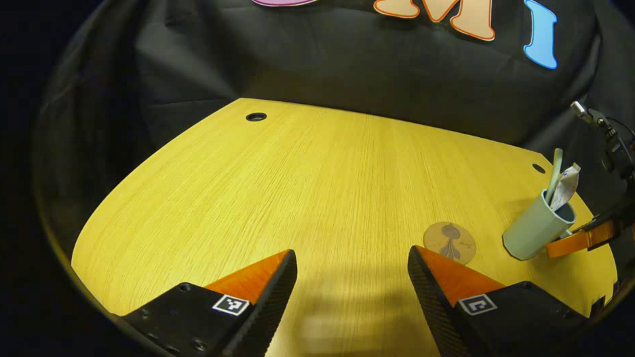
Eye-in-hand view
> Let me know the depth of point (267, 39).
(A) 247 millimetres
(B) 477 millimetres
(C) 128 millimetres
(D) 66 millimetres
(B)
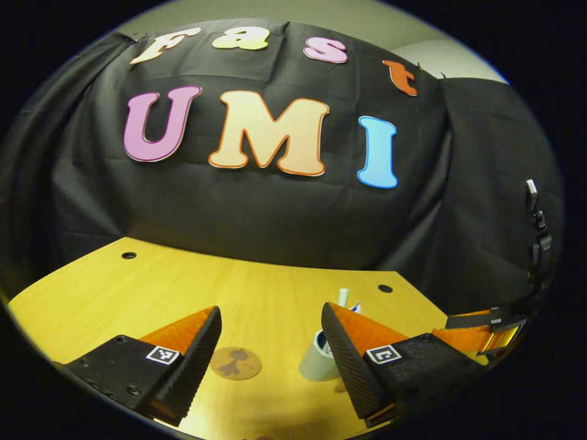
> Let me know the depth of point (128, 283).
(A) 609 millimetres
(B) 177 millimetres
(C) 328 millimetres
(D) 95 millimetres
(C)
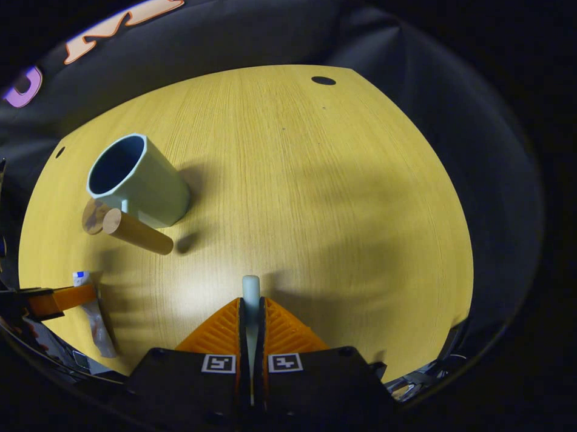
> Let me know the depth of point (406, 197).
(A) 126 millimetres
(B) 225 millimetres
(B)
